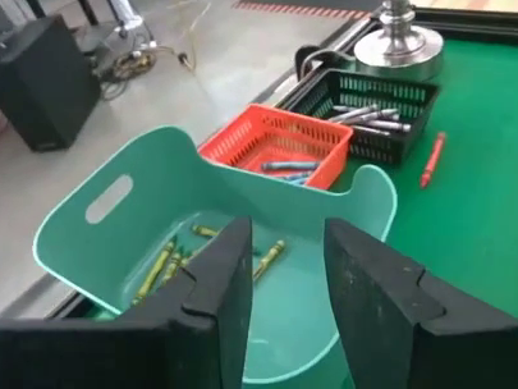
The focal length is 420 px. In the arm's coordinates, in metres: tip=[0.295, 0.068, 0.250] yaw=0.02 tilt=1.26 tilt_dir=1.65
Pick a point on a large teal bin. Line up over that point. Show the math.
Large teal bin: pixel (178, 191)
Where the gripper would land: below the picture
Offset right in the picture ≈ -0.138 m
Offset up in the picture ≈ 0.275 m
Picture right, in the arm's axes = (cos(yaw), sin(yaw)) = (cos(0.02), sin(0.02)) = (1.000, 0.020)
Picture up, in the arm's axes = (-sin(yaw), cos(yaw)) = (-0.020, 1.000)
Move = offset right × picture right + offset up × picture up = -0.138 × (1.000, 0.020) + 0.275 × (-0.020, 1.000) = (-0.144, 0.272) m
Goal = tip + move = (0.295, 0.068) + (-0.144, 0.272) = (0.151, 0.340) m
Distance to move = √((-0.144)² + 0.272²) = 0.308 m
Lined up before the move (within 0.02 m)? 0.308 ≥ 0.02, so no
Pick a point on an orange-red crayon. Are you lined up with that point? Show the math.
Orange-red crayon: pixel (443, 134)
Where the gripper would land: below the picture
Offset right in the picture ≈ 0.174 m
Offset up in the picture ≈ 0.331 m
Picture right, in the arm's axes = (cos(yaw), sin(yaw)) = (cos(0.02), sin(0.02)) = (1.000, 0.020)
Picture up, in the arm's axes = (-sin(yaw), cos(yaw)) = (-0.020, 1.000)
Move = offset right × picture right + offset up × picture up = 0.174 × (1.000, 0.020) + 0.331 × (-0.020, 1.000) = (0.167, 0.334) m
Goal = tip + move = (0.295, 0.068) + (0.167, 0.334) = (0.462, 0.402) m
Distance to move = √(0.167² + 0.334²) = 0.373 m
Lined up (within 0.02 m)? 0.373 ≥ 0.02, so no
